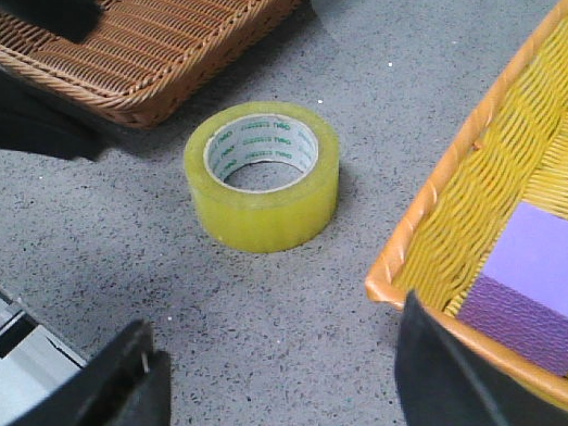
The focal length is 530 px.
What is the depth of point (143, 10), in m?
0.590
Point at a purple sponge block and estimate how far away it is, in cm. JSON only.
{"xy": [543, 297], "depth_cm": 26.1}
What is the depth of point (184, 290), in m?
0.363
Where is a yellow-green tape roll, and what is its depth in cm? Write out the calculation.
Pixel: (265, 221)
Opposite edges: (187, 176), (338, 176)
Size in pixels = 338 − 187 = 151 px
True size ≈ 10.4 cm
Distance = focal length × true size ÷ size in pixels = 530 × 10.4 ÷ 151 = 36.5 cm
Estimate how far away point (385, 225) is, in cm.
38.8
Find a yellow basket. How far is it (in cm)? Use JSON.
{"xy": [528, 145], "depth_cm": 39.9}
